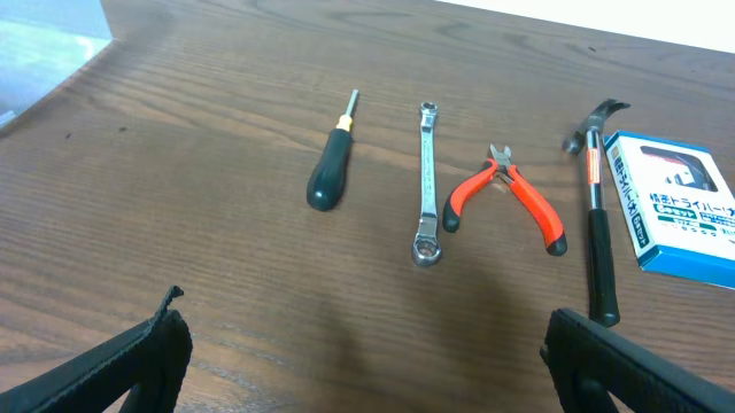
Query: Quick check: fingertips to the shiny metal wrench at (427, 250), along the approach axis, how far? Round it. Say it as you would aloud.
Result: fourteen centimetres
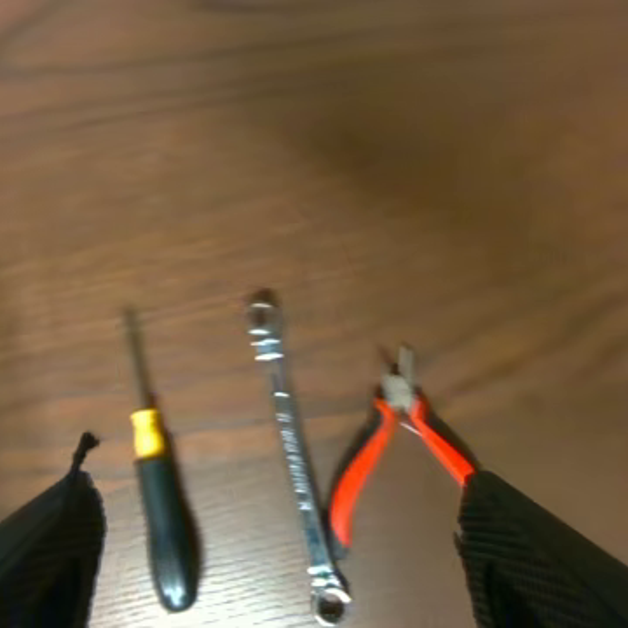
Query: Quick check: fingertips to the yellow-and-black screwdriver handle, along the approach axis, how far? Round it. Say it as you would aloud.
Result: thirteen centimetres
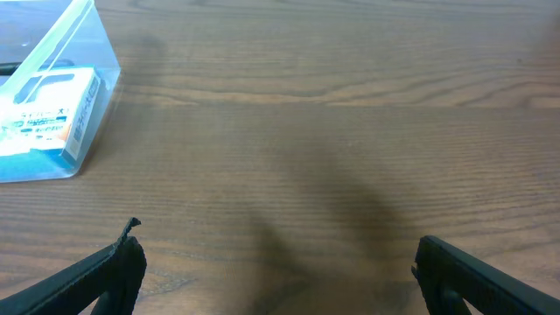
Query: Quick check: fingertips to the box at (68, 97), along the approach axis, how far? Round it. Say it as you would aloud.
Result: twenty centimetres
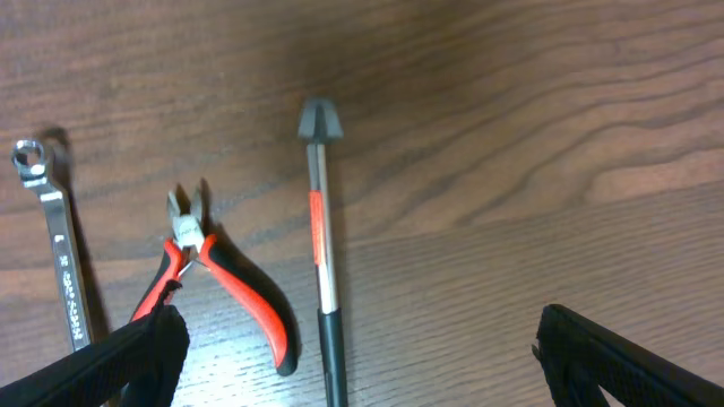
Query: Quick check: fingertips to the shiny metal wrench, along the approach axis, how far? Round it. Say it as you would aloud.
Result: nine centimetres
